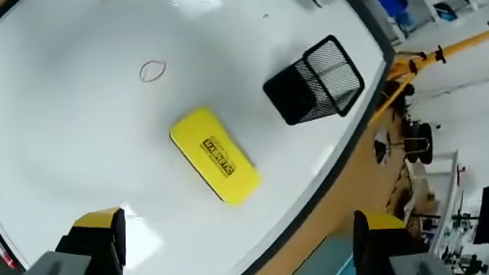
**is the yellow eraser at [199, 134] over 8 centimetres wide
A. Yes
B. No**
B

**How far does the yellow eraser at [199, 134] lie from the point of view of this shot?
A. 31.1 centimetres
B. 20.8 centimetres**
B

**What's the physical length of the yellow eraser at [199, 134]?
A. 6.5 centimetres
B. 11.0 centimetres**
B

